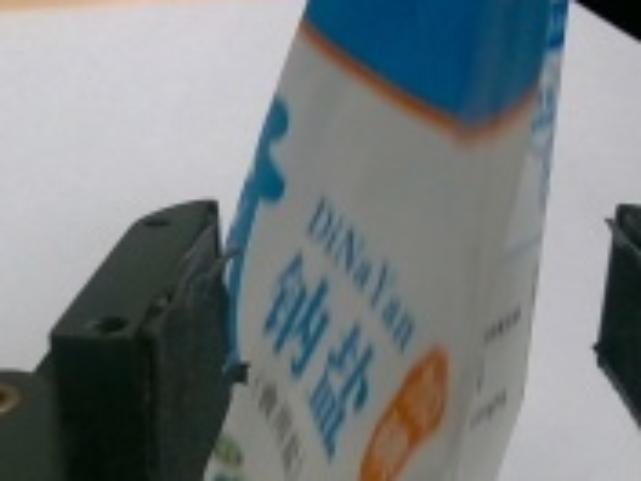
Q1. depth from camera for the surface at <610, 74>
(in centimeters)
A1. 53.1 cm

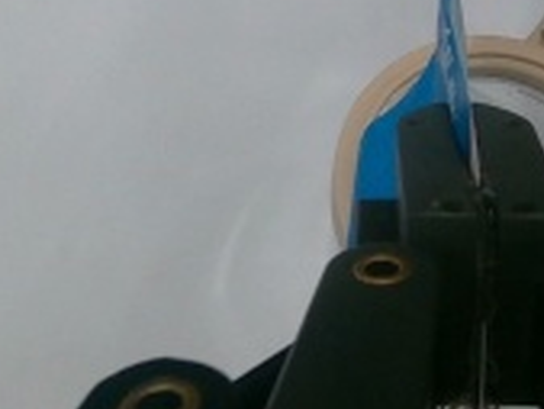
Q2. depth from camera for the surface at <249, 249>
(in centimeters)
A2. 25.9 cm

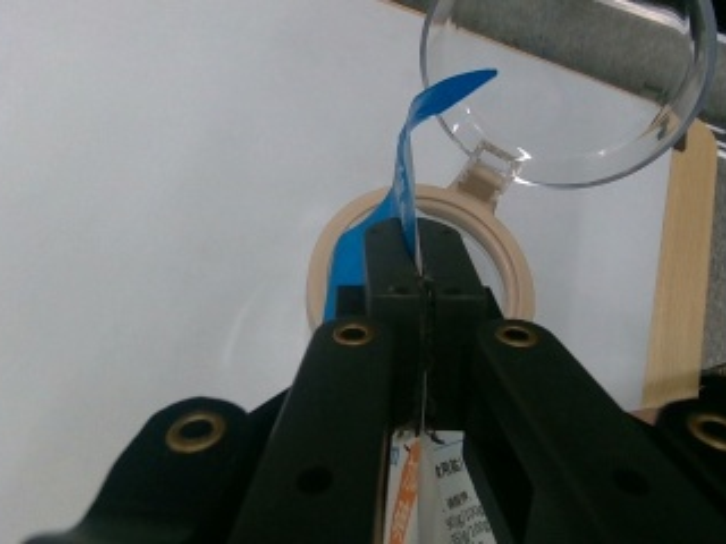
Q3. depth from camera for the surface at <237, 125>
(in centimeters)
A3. 29.4 cm

